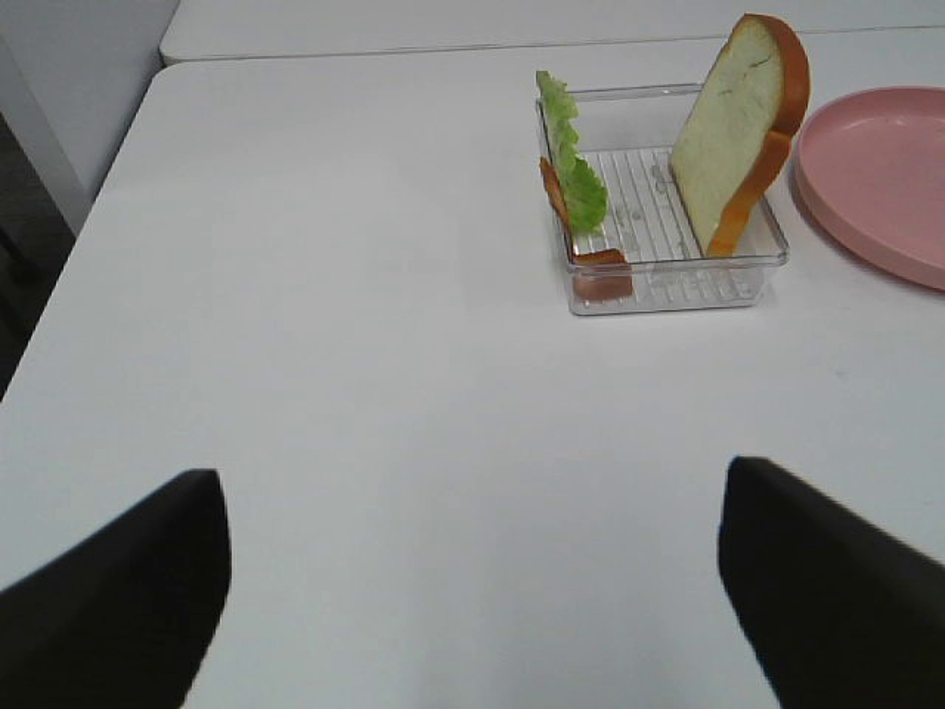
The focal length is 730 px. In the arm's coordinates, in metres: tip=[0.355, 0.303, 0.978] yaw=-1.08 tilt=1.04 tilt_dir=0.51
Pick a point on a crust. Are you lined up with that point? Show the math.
Crust: at (775, 148)
Going straight down, the gripper lands: below the picture
Error right in the picture ≈ 0.180 m
Error up in the picture ≈ 0.301 m
Picture right, in the arm's axes = (cos(yaw), sin(yaw)) = (cos(-1.08), sin(-1.08)) = (0.471, -0.882)
Picture up, in the arm's axes = (-sin(yaw), cos(yaw)) = (0.882, 0.471)
Move = error right · picture right + error up · picture up = 0.180 · (0.471, -0.882) + 0.301 · (0.882, 0.471) = (0.350, -0.017) m
Goal = tip + move = (0.355, 0.303) + (0.350, -0.017) = (0.705, 0.286) m
Distance to move = √(0.350² + (-0.017)²) = 0.350 m
Lined up (within 0.02 m)? 0.350 ≥ 0.02, so no
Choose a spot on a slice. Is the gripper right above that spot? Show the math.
Slice: at (733, 146)
Going straight down, the gripper lands: below the picture
Error right in the picture ≈ 0.166 m
Error up in the picture ≈ 0.326 m
Picture right, in the arm's axes = (cos(yaw), sin(yaw)) = (cos(-1.08), sin(-1.08)) = (0.471, -0.882)
Picture up, in the arm's axes = (-sin(yaw), cos(yaw)) = (0.882, 0.471)
Move = error right · picture right + error up · picture up = 0.166 · (0.471, -0.882) + 0.326 · (0.882, 0.471) = (0.366, 0.007) m
Goal = tip + move = (0.355, 0.303) + (0.366, 0.007) = (0.721, 0.310) m
Distance to move = √(0.366² + 0.007²) = 0.366 m
Lined up (within 0.02 m)? 0.366 ≥ 0.02, so no
